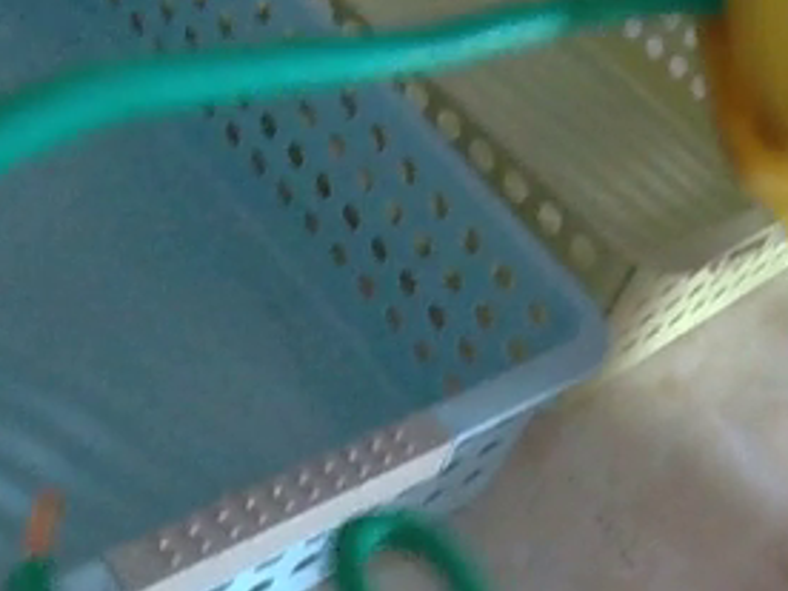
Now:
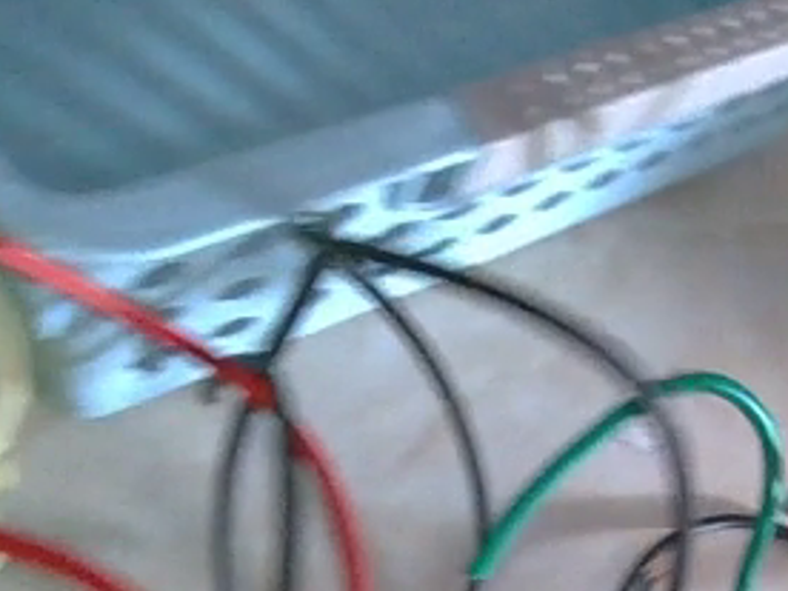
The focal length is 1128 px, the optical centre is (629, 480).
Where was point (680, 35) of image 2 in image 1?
[312, 473]
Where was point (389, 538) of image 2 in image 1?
out of view
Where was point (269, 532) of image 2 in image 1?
out of view
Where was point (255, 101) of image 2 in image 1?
out of view
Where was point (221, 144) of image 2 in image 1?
out of view
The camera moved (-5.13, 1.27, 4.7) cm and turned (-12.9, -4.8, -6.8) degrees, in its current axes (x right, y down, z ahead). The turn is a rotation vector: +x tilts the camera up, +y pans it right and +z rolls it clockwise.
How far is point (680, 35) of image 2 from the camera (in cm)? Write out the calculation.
Match in image 1: (312, 473)
Lens distortion: small
Corrected for the turn = (312, 473) rotated by (12.9, 4.8, 6.8) degrees = (422, 185)
Disparity in x = 422 - 680 = -258 px
Pixels from centre = 422 - 629 = -207 px
Depth = (focal length * move right - pixels from centre * move ahead) / disparity = (1128 * (-5.13) - (-207) * 4.7) / (-258) = (-5786.64 - (-972.9)) / (-258) = -4813.74 / (-258) = 18.7 cm
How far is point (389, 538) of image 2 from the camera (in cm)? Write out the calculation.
Match in image 1: out of view, so can't triangulate
Depth by eye ~ 22.4 cm
